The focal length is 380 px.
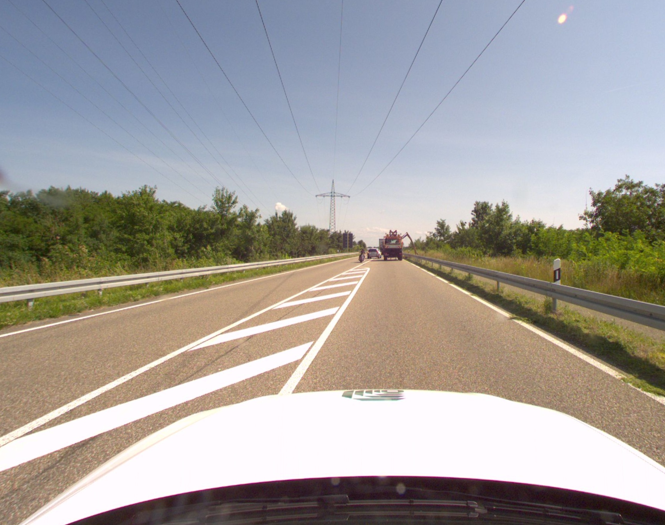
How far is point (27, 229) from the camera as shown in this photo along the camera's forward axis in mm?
59883

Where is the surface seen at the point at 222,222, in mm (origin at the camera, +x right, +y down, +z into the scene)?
(-8097, -2993, 29242)

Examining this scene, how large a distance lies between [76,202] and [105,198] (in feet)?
16.4

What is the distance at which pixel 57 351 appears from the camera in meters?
6.22

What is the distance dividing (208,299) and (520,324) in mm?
8820

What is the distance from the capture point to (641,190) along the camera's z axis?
2161cm

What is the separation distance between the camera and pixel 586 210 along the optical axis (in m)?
26.2

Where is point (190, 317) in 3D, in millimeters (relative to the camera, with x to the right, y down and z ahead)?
(-3202, 1223, 9080)

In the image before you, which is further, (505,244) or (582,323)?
(505,244)

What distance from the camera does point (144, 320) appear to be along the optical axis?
8.78 meters

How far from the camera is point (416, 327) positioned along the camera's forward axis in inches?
282

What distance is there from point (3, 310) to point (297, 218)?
49050 mm

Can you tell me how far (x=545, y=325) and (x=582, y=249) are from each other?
12.4m

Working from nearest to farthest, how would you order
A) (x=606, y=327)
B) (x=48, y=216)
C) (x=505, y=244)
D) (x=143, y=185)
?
1. (x=606, y=327)
2. (x=143, y=185)
3. (x=505, y=244)
4. (x=48, y=216)

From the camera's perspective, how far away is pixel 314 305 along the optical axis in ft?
34.0

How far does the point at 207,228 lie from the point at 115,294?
17057 mm

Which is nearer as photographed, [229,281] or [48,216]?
[229,281]

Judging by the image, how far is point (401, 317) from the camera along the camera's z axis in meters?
8.32

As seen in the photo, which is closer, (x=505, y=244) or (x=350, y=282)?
(x=350, y=282)

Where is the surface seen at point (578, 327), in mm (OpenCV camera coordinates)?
(4205, 1096, 6145)

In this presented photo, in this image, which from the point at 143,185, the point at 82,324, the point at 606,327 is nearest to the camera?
the point at 606,327

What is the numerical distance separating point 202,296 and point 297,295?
3088mm

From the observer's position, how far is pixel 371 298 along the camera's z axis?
11393 mm
